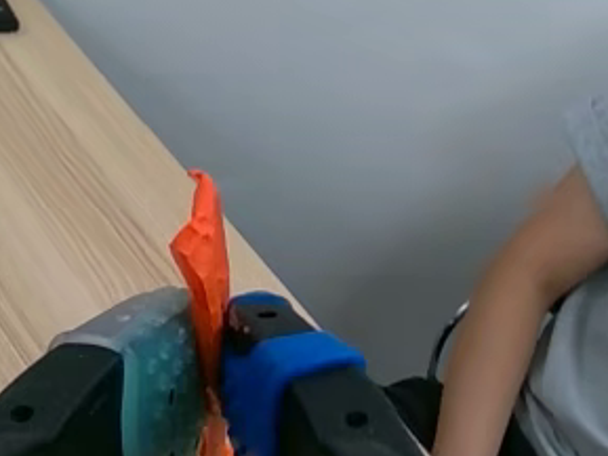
How distant is the spot at column 158, row 391 from the orange tag located at column 200, row 274? No need to be exact. Say it as you would aloud. Two centimetres.
What's the depth to the orange tag located at column 200, row 274? No need to be exact. Say it as you would aloud. Twelve centimetres.
How far from the camera would you say the spot at column 19, row 438 is? No need to be exact. Say it as you would aloud. Eight centimetres.
What is the distance between the camera and the spot at column 158, row 391? No need to be exact. Say it as you would aloud. Eleven centimetres.
Report the depth value at the spot at column 85, row 114. No need to be exact. Say it as you would aloud. Seventy-four centimetres.
Compare the spot at column 274, row 204 with the spot at column 93, row 133: which one is closer to the camera? The spot at column 93, row 133.
Estimate how far from the lens the spot at column 291, row 375 is. No need to be exact. Say it as you would aloud. Ten centimetres.
From the camera, how far is the spot at column 386, row 68? No need to be exact. Say it as you would aloud. Ninety-three centimetres.
